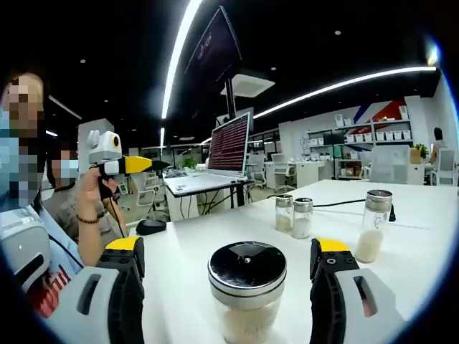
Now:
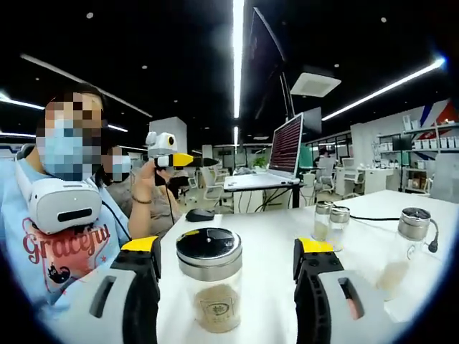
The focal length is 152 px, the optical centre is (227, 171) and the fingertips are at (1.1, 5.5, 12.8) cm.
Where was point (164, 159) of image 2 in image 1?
[113, 165]
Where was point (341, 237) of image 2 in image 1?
[307, 225]
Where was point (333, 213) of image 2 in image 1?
[297, 204]
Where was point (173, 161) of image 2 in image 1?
[126, 167]
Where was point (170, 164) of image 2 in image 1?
[121, 171]
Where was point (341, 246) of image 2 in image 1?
[308, 232]
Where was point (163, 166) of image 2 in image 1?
[112, 174]
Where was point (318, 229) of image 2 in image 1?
[280, 221]
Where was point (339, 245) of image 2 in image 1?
[306, 232]
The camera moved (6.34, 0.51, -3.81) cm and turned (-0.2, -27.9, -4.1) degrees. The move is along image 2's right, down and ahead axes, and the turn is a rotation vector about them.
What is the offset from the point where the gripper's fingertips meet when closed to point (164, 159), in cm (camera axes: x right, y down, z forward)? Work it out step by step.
In image 1: (113, 165)
Lens distortion: too large to triangulate
Depth: about 31.3 cm
Right of the camera: about -13.9 cm
Down from the camera: about -2.7 cm
From the fingertips = (right, down, depth) - fingertips = (-13.9, -2.7, 31.3) - (1.1, 5.5, 12.8) = (-15.0, -8.2, 18.5) cm
Would closing now pinch that exact spot? no
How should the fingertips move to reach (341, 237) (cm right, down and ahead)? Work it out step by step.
In image 1: (307, 225)
Lens distortion: too large to triangulate
Depth: about 21.4 cm
Right of the camera: about 22.3 cm
Down from the camera: about 12.9 cm
From the fingertips = (right, down, depth) - fingertips = (22.3, 12.9, 21.4) - (1.1, 5.5, 12.8) = (21.2, 7.4, 8.6) cm
Would closing now pinch that exact spot? no
